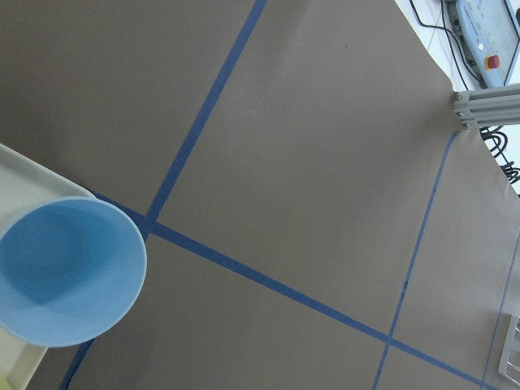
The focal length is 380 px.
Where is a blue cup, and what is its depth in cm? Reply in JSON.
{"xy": [73, 253], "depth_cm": 26.0}
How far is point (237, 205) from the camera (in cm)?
35.6
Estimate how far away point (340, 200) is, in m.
0.45
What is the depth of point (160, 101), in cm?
30.3
